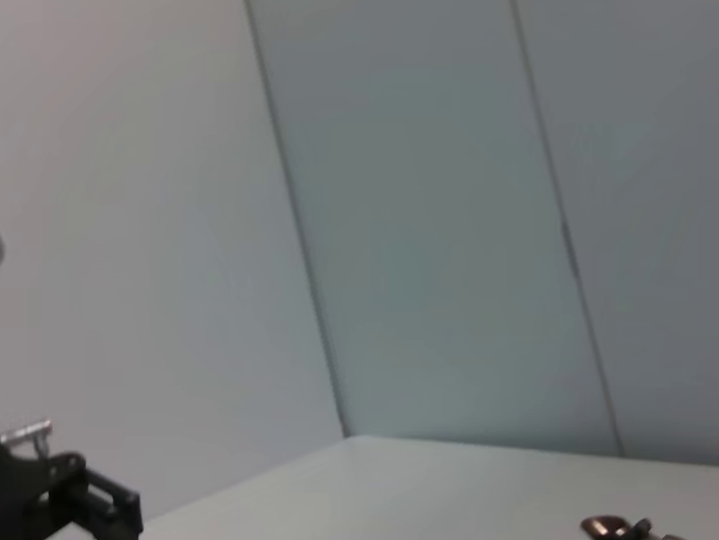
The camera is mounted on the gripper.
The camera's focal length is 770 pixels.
**Question:** The point at (663, 33) and the point at (353, 262): which one is nearer to the camera?
**Answer:** The point at (663, 33)

**Question:** The point at (342, 417) and the point at (631, 346): which one is nearer to the camera?
**Answer:** The point at (631, 346)

**Question:** The point at (605, 41) and the point at (278, 453): which one is nearer to the camera?
**Answer:** The point at (605, 41)

**Question:** What is the direct line distance between the point at (631, 346) and the point at (624, 8) (inches)? Round it.
**Answer:** About 11 inches

